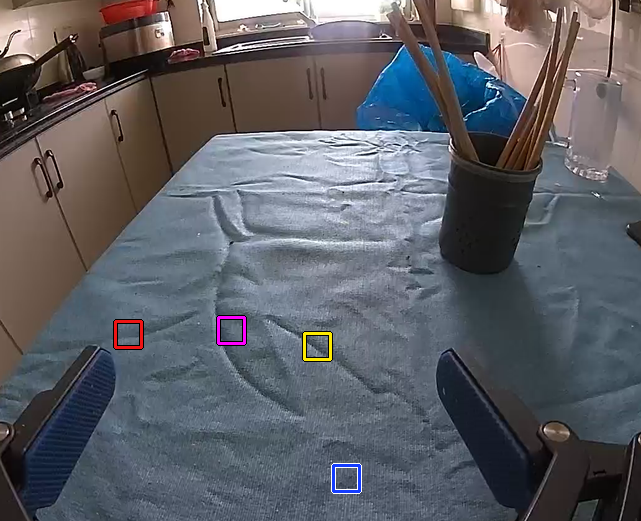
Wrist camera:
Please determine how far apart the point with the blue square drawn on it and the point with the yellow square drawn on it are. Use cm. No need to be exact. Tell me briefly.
~10 cm
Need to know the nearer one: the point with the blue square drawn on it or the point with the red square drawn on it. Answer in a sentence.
That would be the point with the blue square drawn on it.
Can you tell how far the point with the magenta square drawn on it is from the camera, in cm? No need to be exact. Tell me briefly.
Maybe 27 cm.
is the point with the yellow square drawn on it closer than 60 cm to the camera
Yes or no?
Yes.
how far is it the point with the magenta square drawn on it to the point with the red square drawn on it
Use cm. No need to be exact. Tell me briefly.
Close to 8 cm.
